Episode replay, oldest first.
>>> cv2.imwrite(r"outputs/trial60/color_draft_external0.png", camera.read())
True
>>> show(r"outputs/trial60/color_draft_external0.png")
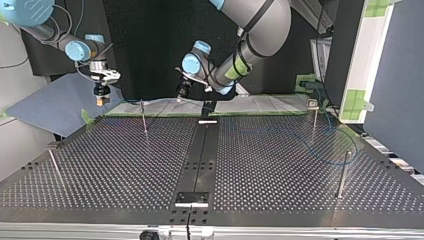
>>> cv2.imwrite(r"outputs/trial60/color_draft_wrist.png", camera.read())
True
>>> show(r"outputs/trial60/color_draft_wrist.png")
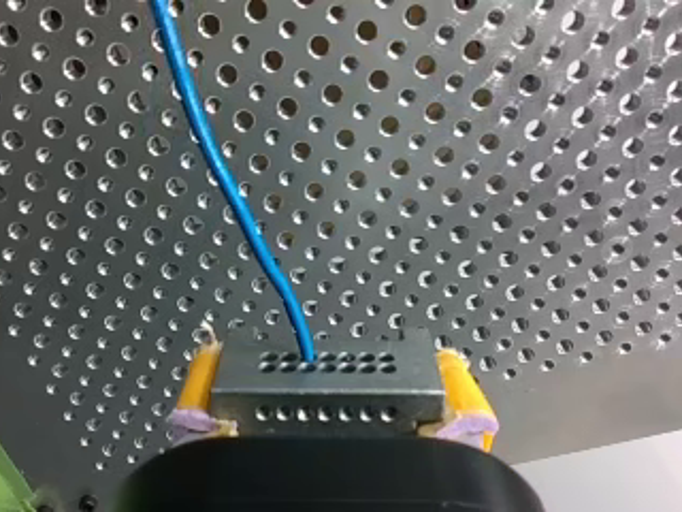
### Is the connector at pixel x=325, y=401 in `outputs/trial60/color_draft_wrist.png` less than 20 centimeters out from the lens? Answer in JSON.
{"answer": true}

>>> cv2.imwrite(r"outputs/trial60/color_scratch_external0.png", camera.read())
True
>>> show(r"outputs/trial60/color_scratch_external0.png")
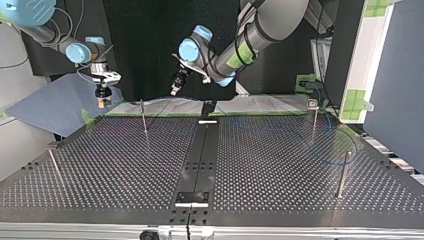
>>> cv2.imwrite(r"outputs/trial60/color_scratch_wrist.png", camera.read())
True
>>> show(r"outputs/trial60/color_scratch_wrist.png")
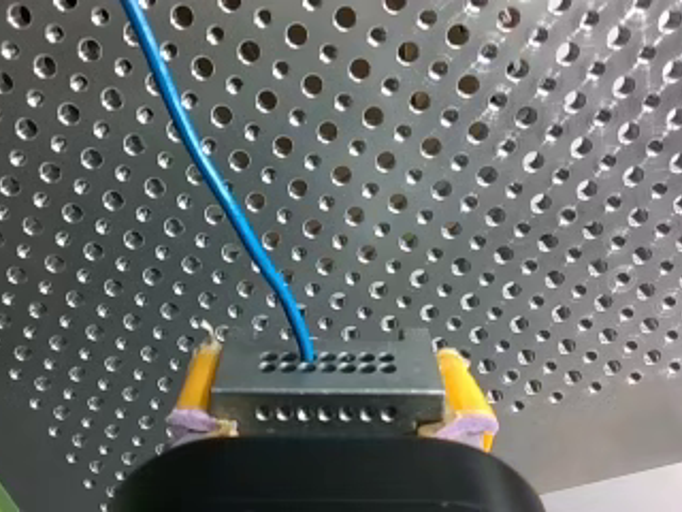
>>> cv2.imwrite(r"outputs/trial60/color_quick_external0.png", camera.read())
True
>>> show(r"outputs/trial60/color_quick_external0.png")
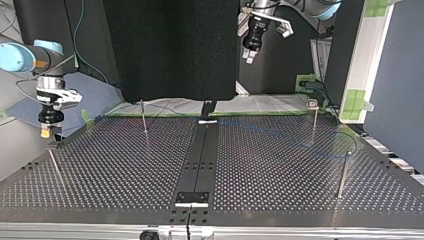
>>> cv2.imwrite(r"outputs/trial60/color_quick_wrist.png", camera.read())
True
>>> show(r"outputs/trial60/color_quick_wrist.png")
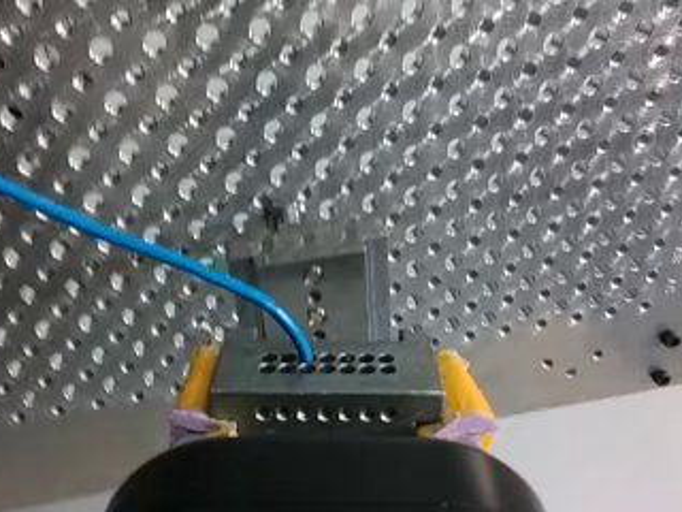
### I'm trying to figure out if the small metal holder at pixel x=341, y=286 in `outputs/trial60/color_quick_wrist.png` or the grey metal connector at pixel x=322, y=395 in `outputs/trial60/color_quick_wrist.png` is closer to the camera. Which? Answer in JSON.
{"answer": "grey metal connector"}

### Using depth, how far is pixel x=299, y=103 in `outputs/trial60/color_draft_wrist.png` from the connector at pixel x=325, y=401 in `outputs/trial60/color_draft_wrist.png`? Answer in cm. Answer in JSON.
{"answer_cm": 19.0}

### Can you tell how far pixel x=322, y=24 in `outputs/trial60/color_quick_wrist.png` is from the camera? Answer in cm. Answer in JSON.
{"answer_cm": 25.2}

